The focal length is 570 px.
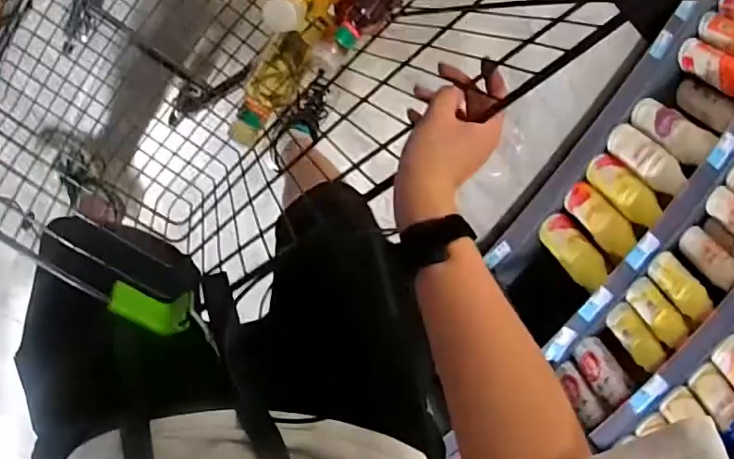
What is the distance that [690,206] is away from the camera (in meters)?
1.100

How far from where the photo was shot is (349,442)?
0.536 meters

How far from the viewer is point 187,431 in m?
0.506

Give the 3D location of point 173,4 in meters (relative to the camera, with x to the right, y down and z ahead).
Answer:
(-0.249, -0.293, 0.670)

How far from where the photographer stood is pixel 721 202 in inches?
41.72

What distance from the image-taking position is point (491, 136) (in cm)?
47.5

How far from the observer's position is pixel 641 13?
4.517 ft

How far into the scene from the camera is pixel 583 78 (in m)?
1.448

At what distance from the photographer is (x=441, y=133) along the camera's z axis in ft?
1.501

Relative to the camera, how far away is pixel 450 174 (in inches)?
18.04
